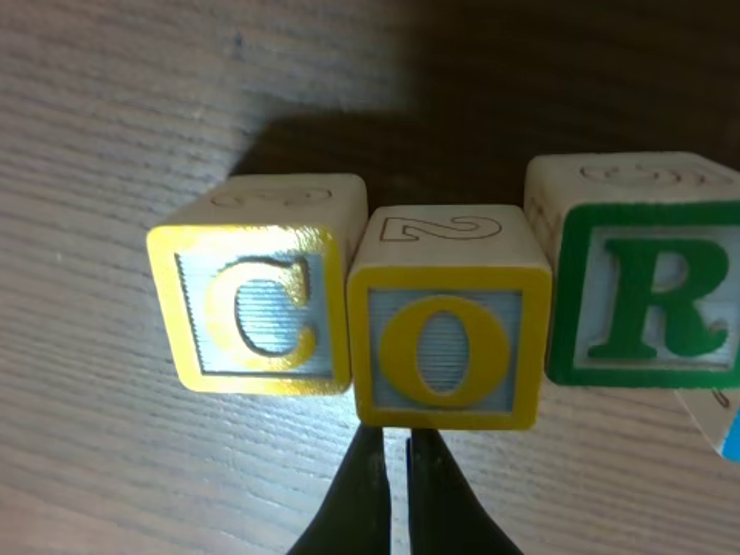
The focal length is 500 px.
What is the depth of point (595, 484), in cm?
12.3
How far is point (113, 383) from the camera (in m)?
0.125
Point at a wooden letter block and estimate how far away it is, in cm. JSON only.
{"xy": [250, 252], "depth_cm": 7.3}
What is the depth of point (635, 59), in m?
0.084
